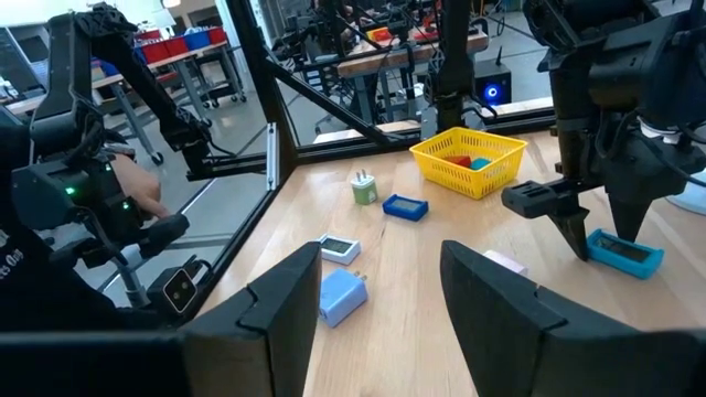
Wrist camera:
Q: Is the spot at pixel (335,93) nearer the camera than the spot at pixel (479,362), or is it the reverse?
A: spot at pixel (479,362)
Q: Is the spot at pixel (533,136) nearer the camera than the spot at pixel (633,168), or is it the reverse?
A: spot at pixel (633,168)
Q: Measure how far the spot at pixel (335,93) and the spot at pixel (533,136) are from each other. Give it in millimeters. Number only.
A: 1697
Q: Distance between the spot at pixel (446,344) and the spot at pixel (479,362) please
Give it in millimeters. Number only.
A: 282
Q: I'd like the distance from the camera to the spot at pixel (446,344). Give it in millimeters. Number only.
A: 337
